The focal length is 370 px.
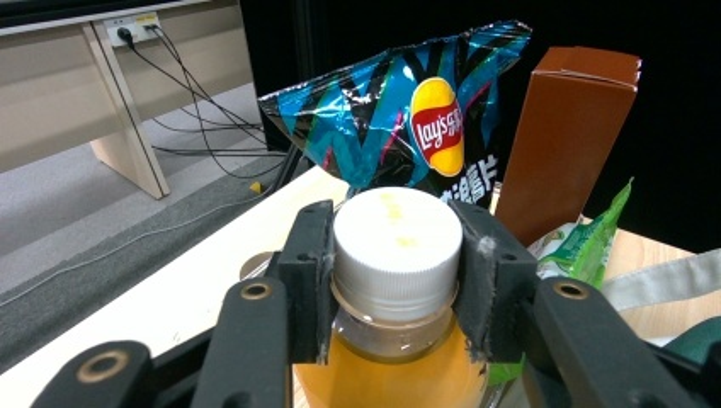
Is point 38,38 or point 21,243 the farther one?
point 21,243

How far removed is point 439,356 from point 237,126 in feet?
6.539

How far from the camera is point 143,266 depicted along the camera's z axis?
4.075 feet

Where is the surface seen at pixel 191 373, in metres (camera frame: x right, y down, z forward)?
(-0.030, 0.030, 0.066)

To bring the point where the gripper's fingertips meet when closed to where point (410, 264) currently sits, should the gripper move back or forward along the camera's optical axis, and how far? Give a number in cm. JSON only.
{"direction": "back", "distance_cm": 4.6}

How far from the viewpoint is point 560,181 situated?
8.62 inches

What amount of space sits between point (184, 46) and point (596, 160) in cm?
148.9

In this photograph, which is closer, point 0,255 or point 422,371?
point 422,371

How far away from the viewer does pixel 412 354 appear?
0.075 meters

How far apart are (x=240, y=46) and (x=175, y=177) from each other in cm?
63.7

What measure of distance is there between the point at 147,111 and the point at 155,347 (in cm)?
130.8

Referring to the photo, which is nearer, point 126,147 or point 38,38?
point 38,38

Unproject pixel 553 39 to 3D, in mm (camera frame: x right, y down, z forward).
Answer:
(454, -387, 862)

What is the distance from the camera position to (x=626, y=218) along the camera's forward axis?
95.9cm

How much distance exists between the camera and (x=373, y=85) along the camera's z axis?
19.7 cm

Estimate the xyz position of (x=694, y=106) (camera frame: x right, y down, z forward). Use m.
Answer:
(0.702, -0.206, 0.770)

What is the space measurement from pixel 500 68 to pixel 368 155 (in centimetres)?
11.5

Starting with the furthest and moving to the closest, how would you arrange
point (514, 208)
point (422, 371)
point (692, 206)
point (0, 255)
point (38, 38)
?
point (0, 255) → point (38, 38) → point (692, 206) → point (514, 208) → point (422, 371)

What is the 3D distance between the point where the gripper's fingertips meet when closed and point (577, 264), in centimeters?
8.0

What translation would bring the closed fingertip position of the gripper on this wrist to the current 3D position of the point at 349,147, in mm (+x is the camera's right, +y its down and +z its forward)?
(-15, -37, 79)

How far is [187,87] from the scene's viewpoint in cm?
141.5

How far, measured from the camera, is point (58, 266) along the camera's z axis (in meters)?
1.241

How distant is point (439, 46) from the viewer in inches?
8.62

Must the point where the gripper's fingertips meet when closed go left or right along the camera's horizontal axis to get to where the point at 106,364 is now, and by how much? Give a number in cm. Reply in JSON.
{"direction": "left", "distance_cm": 4.7}

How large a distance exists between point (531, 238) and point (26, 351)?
1341 mm

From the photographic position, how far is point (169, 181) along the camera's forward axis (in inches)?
63.92

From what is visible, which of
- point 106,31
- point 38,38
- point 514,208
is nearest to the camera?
point 514,208
